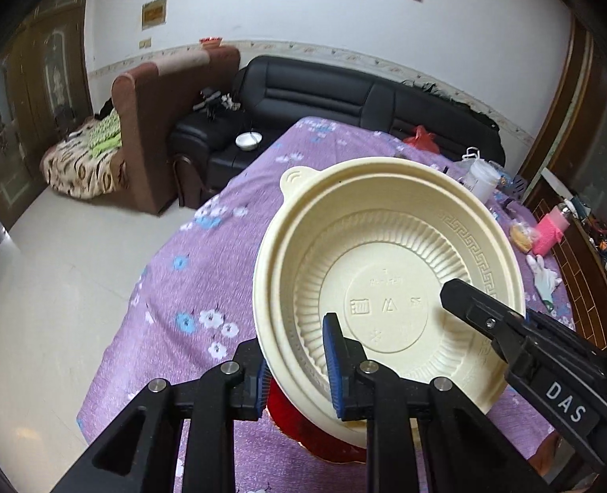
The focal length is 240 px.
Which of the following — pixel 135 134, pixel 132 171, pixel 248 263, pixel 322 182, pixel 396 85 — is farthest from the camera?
pixel 396 85

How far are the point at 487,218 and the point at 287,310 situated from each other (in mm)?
126

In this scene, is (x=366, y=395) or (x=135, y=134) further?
(x=135, y=134)

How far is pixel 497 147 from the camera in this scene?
3.790 ft

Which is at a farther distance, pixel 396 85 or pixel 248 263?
pixel 396 85

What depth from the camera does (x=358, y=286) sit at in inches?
5.41

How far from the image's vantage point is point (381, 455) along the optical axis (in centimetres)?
3.9

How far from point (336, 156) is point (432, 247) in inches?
16.96

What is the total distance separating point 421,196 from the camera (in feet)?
0.432

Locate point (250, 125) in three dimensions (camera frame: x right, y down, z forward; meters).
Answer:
(-0.315, -0.736, 1.320)

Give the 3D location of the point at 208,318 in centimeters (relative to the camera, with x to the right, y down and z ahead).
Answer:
(-10.4, 7.7, 24.3)

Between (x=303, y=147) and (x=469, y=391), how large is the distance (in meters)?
0.528

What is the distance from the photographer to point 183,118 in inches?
42.84

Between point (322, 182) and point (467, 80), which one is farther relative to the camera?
point (467, 80)

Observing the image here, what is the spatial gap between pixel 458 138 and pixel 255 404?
1713 mm

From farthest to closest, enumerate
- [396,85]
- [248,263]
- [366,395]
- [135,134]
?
1. [396,85]
2. [135,134]
3. [248,263]
4. [366,395]

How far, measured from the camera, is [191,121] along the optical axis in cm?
108.3

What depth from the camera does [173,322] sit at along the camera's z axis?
0.228 metres

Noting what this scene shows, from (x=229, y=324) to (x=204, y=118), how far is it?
1.262 metres

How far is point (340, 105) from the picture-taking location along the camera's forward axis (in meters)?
1.288

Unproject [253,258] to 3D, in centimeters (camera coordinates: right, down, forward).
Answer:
(-6.4, 1.5, 30.7)

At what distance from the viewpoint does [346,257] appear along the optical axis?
0.465 ft
